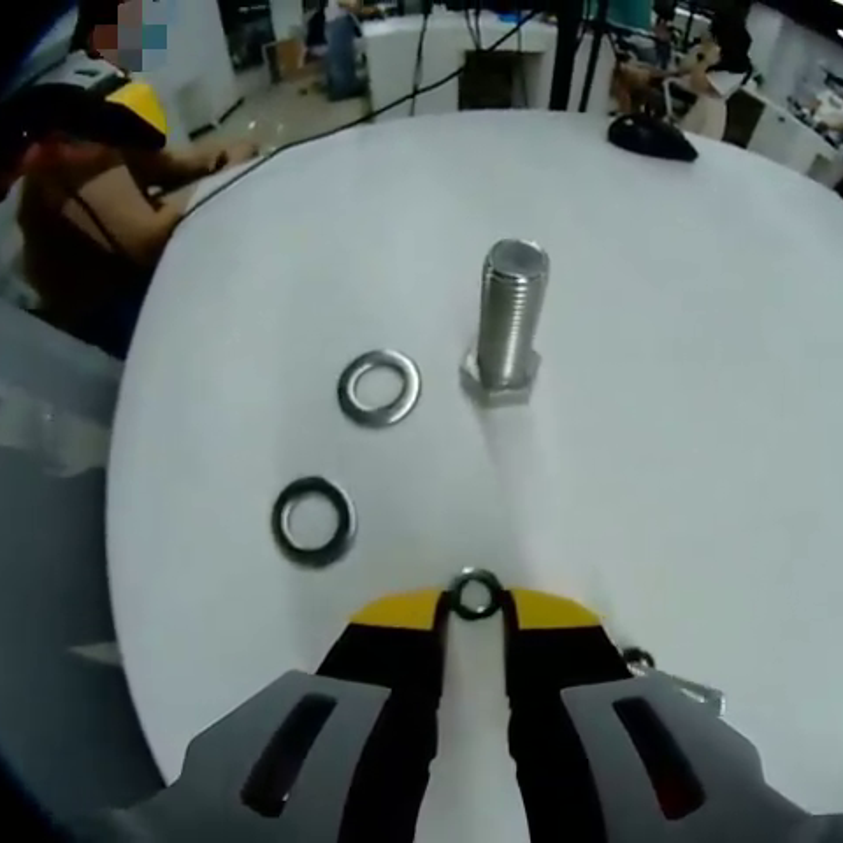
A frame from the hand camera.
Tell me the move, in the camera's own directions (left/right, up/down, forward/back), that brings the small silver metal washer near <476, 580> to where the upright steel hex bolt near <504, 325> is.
right: 0.8 cm; up: 8.6 cm; back: 1.2 cm
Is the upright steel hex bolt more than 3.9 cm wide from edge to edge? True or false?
false
